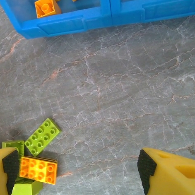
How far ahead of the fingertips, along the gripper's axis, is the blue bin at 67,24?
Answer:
20 cm
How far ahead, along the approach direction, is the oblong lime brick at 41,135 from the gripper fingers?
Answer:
15 cm
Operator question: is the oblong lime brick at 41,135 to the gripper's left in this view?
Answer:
Yes
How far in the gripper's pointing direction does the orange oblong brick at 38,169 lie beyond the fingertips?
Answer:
11 cm
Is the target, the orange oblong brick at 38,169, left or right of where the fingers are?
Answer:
Left
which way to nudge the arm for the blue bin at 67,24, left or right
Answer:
Left
